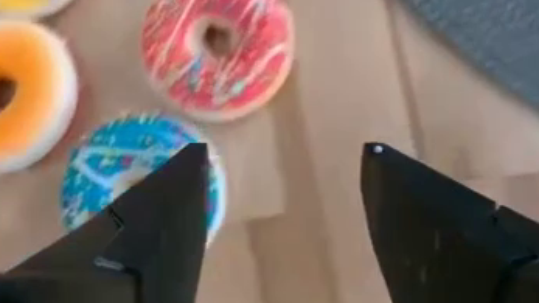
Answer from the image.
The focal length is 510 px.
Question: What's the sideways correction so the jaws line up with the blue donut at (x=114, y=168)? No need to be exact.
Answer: 2 in left.

